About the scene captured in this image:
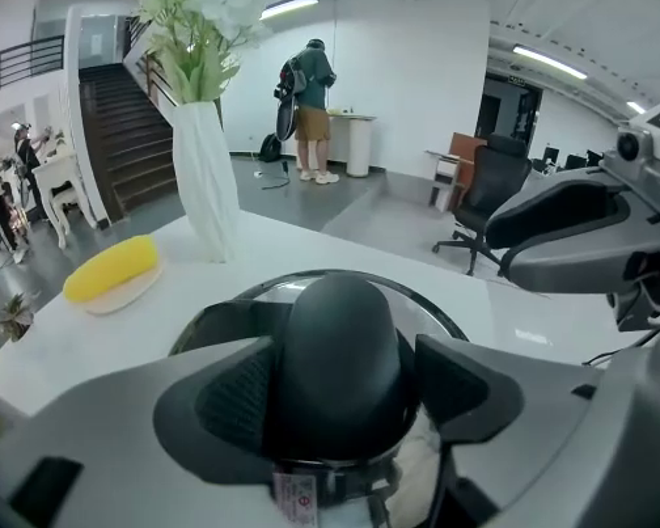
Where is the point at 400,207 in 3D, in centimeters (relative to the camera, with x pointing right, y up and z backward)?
(83.2, 66.2, -219.6)

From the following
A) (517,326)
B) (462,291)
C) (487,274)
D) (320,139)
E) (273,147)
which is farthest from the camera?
(273,147)

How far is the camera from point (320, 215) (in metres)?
1.501

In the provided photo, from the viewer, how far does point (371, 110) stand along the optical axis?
2094 mm

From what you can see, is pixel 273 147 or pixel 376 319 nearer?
pixel 376 319

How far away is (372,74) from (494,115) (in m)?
4.712

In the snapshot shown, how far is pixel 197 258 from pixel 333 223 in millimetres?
1248

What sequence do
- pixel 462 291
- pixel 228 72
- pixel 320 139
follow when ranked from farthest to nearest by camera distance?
1. pixel 320 139
2. pixel 462 291
3. pixel 228 72

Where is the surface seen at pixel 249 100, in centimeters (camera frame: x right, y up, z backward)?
(-148.4, 283.3, -268.9)

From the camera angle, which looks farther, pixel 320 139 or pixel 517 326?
pixel 320 139

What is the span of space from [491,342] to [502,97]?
21.904 ft

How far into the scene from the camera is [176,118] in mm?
154

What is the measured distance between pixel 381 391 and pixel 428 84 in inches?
113.51

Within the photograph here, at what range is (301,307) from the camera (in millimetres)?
109

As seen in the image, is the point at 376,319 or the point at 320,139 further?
the point at 320,139

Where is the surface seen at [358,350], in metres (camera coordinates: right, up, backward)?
(0.013, -0.041, -0.090)

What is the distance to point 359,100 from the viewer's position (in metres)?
2.069

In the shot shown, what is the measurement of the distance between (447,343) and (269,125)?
3810 millimetres

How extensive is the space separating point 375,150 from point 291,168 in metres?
1.203

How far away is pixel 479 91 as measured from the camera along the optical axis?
1395 mm

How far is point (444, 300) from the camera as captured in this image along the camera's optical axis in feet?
0.786

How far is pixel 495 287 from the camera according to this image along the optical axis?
1.260 m

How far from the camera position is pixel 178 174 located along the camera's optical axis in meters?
0.191
